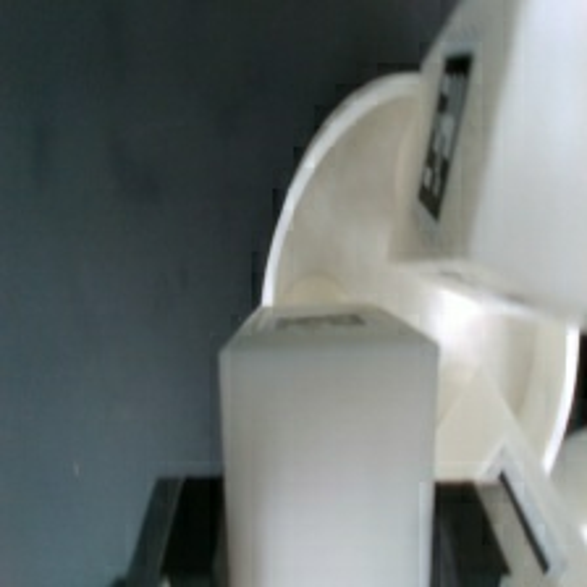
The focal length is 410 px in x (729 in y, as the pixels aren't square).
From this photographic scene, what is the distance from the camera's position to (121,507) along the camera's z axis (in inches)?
7.25

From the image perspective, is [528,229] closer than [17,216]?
Yes

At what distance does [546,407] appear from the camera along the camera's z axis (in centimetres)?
14.6

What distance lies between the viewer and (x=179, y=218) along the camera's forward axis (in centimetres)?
16.4

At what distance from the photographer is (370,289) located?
0.16 m

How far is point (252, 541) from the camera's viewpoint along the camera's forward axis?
7.5 centimetres

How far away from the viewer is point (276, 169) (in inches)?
6.29

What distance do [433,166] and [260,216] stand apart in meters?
0.08

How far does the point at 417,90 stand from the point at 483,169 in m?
0.06

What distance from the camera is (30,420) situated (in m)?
0.18

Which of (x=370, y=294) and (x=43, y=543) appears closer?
(x=370, y=294)

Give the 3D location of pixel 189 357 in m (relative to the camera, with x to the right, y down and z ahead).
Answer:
(-0.045, 0.016, 0.173)

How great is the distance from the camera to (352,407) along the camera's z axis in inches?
2.84

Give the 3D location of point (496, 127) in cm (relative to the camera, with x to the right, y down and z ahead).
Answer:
(3.2, -1.5, 6.7)

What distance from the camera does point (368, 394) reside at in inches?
2.83

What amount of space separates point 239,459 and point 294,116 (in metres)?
0.10

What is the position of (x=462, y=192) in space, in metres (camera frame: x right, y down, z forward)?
(0.031, -0.010, 0.078)

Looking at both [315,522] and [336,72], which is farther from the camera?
[336,72]

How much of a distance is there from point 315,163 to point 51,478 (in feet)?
0.47

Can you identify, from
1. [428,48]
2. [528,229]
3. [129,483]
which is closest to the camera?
[528,229]

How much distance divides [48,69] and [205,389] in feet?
0.30

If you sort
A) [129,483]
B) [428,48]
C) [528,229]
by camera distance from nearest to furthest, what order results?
[528,229]
[428,48]
[129,483]
